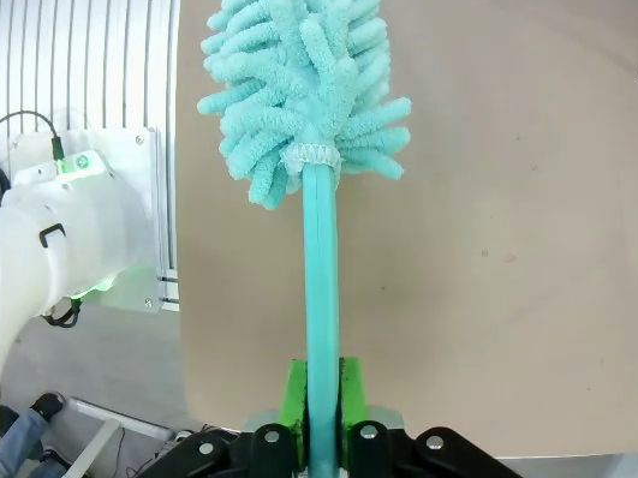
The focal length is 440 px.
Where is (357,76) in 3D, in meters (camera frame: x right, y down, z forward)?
(0.012, -0.051, 0.129)

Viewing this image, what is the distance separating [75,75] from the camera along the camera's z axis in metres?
0.466

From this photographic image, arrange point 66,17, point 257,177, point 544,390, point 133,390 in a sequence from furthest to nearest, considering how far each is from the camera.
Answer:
1. point 133,390
2. point 66,17
3. point 544,390
4. point 257,177

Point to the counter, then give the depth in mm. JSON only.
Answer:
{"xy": [514, 261], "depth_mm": 343}

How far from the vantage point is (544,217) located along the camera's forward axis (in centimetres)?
32.9

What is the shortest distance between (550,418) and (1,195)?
2.517 feet

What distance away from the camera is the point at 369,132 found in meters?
0.138

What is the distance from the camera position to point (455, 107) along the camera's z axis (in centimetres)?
31.3

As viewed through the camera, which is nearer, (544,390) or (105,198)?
(544,390)

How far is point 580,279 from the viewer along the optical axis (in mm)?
340

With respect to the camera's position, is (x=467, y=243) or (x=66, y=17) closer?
(x=467, y=243)

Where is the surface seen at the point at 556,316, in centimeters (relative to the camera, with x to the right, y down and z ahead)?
(22.0, 6.9, 35.3)

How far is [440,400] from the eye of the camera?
391 mm

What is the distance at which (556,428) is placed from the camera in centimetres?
38.9

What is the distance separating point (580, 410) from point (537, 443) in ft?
0.199

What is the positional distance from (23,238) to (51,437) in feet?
6.015

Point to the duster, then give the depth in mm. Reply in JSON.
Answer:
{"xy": [304, 57], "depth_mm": 126}

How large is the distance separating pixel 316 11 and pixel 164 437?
164.3cm

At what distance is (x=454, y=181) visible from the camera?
33.0 centimetres
